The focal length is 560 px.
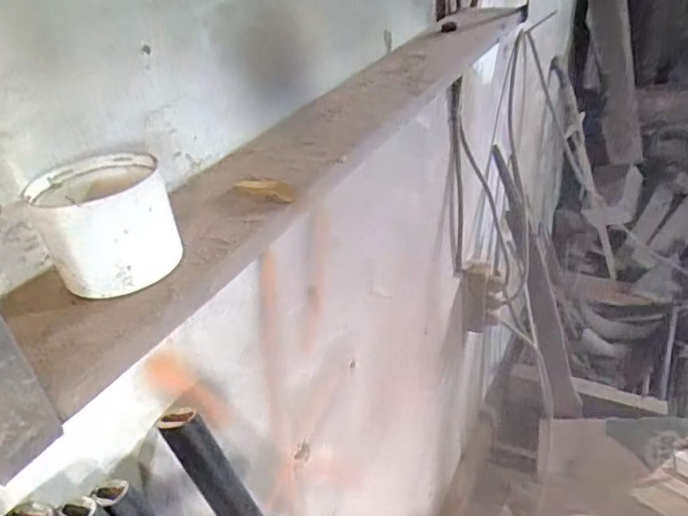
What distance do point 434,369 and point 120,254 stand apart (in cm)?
87.4

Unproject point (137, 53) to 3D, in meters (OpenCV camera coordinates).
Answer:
(-0.131, -0.130, 0.352)

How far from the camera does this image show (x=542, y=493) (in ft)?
4.71

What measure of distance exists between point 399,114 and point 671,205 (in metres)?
2.10

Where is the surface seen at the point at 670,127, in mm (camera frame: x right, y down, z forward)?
(1433, -574, 2437)

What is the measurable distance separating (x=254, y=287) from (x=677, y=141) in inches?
97.77

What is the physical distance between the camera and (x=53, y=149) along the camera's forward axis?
31.4 centimetres

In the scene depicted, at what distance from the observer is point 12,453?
0.21 m

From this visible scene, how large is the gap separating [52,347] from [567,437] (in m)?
1.47

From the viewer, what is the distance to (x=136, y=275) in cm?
27.5

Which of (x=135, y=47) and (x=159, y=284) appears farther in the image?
(x=135, y=47)

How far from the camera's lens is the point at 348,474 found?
78.3cm

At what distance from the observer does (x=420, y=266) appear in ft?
2.95

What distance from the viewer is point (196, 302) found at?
0.911 feet

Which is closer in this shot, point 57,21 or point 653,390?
point 57,21

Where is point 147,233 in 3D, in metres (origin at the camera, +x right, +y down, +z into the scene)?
(-0.097, -0.012, 0.275)

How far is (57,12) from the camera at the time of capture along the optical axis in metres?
0.30

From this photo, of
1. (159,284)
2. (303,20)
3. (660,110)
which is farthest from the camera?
(660,110)

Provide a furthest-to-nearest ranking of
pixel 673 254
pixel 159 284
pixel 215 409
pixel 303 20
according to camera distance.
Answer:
pixel 673 254
pixel 303 20
pixel 215 409
pixel 159 284

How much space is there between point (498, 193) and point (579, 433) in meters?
0.71

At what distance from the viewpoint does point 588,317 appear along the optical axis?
189.6 cm

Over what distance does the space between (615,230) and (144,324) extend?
2.13 m

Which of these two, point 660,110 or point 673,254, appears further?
point 660,110
